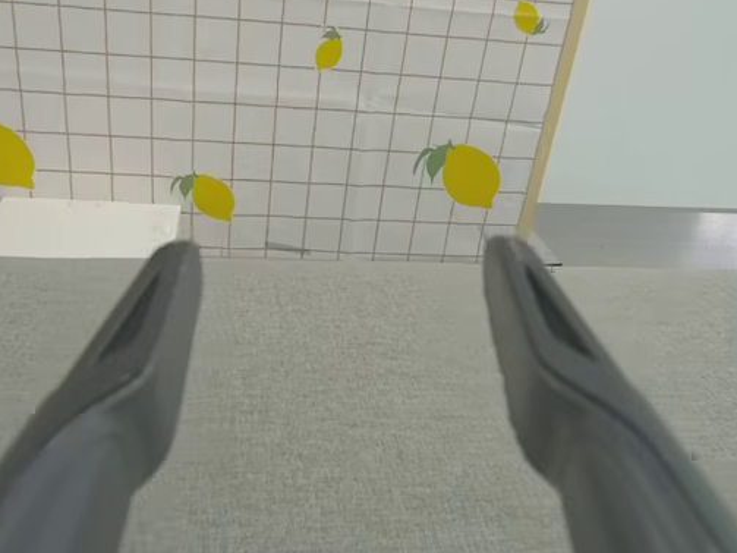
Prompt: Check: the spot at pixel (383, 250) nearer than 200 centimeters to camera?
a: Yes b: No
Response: a

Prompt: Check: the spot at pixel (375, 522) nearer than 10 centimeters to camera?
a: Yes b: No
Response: b

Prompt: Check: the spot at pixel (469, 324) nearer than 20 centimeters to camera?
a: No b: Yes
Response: a

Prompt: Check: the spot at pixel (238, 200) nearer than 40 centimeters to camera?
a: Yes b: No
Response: b

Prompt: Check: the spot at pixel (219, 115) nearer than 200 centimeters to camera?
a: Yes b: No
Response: a

